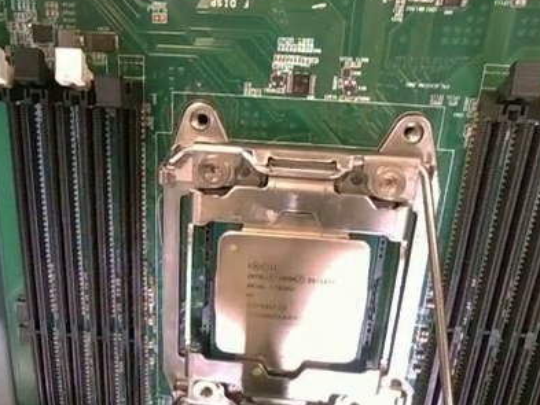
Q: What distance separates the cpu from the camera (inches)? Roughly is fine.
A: It's roughly 6 inches from the lens.
